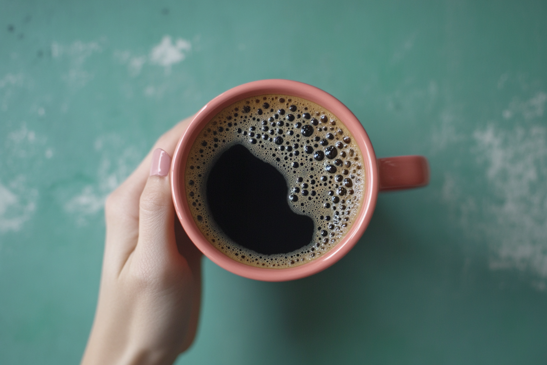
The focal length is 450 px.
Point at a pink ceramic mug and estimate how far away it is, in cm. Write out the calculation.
Position in the image: (372, 167)
Endpoints: (171, 182), (427, 171)
Size in the image = sqrt((427 - 171)^2 + (182 - 171)^2) = 256 px
Actual size: about 11.3 cm
Distance = focal length * actual size / size in the image = 450 * 11.3 / 256 = 19.9 cm
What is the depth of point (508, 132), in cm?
27.9
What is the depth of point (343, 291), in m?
0.28
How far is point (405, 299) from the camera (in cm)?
28.2
